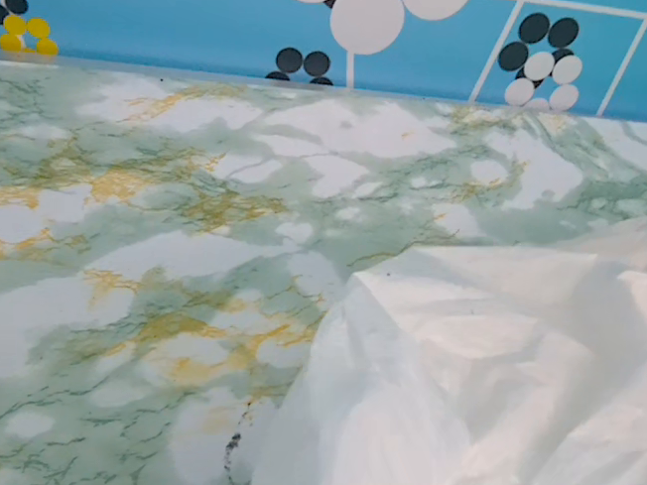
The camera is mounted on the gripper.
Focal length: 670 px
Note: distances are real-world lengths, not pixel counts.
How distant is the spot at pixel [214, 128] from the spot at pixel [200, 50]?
3.5 in.
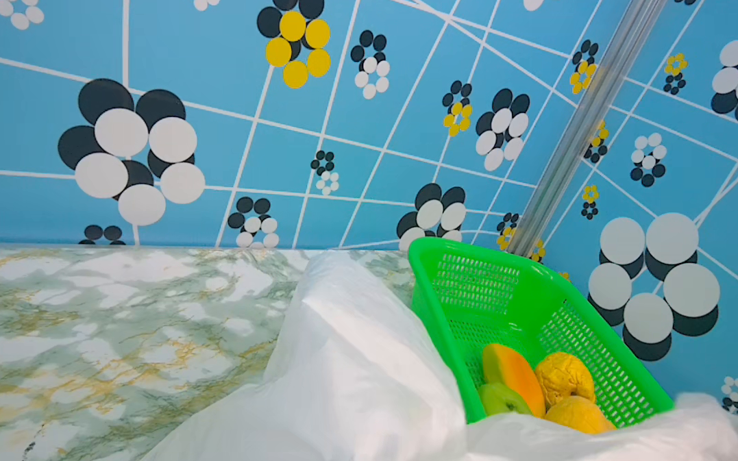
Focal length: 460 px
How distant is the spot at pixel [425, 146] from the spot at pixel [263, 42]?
12.0 in.
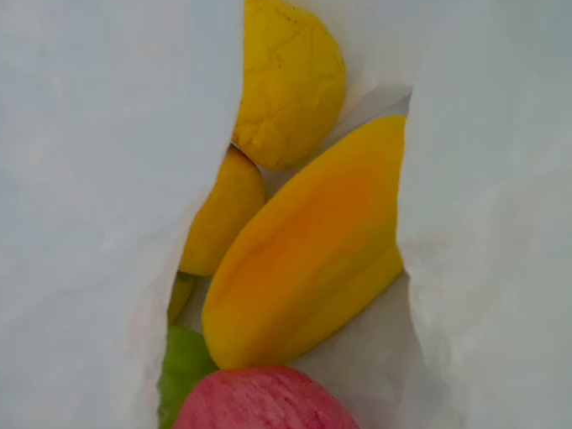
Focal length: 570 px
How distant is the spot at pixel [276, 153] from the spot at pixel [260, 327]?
3.2 in.
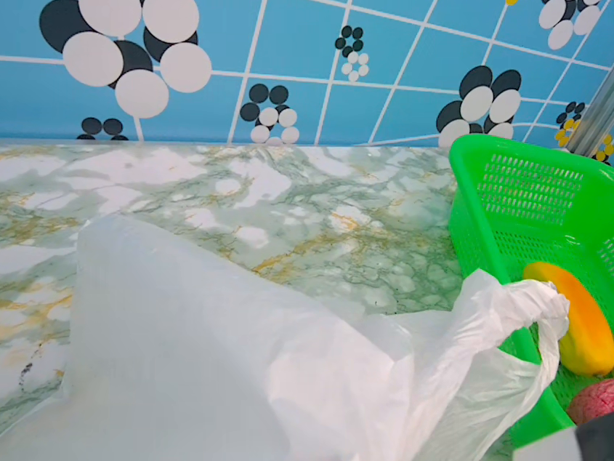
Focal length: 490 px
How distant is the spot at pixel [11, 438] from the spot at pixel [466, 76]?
25.1 in.
